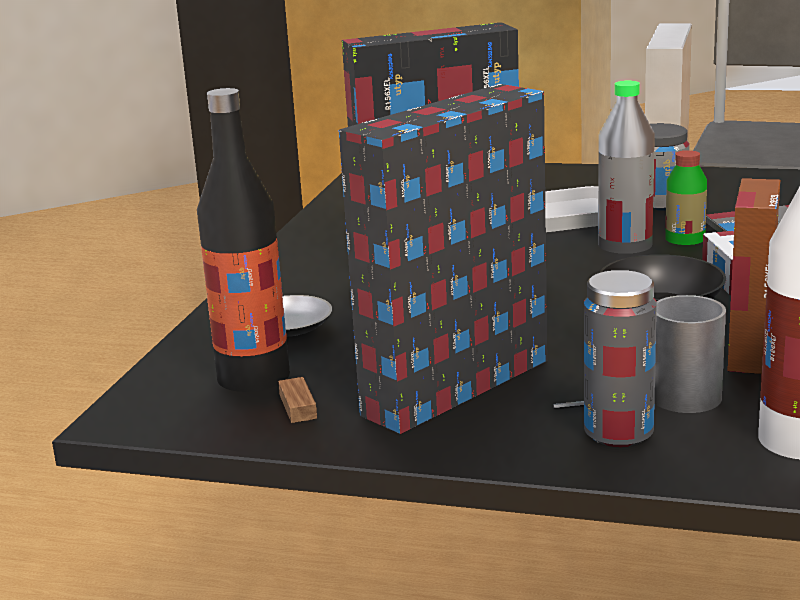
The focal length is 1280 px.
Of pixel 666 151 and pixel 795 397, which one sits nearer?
pixel 795 397

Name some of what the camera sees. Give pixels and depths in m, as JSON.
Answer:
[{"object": "jar", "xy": [619, 358], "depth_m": 1.114}, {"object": "box", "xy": [446, 251], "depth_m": 1.181}]

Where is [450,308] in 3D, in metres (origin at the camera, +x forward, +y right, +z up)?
(1.204, 0.048, -0.008)

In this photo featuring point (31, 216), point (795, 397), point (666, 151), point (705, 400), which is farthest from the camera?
point (31, 216)

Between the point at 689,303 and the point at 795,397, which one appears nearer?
the point at 795,397

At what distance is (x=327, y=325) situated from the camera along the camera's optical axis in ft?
4.754

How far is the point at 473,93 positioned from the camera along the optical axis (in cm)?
122.7

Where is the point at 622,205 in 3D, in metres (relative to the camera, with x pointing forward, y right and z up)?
(1.586, 0.276, 0.117)

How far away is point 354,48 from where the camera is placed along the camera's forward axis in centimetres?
143.8

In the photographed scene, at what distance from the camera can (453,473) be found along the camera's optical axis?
44.37 inches

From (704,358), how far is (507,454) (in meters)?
0.207

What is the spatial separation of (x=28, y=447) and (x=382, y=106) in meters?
1.753

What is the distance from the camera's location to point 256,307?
127.0 cm

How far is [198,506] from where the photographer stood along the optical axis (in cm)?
263.2

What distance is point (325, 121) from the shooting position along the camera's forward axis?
2824mm

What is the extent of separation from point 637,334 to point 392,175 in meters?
0.253

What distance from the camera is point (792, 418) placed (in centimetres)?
110.5

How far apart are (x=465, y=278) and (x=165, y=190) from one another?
3660 millimetres
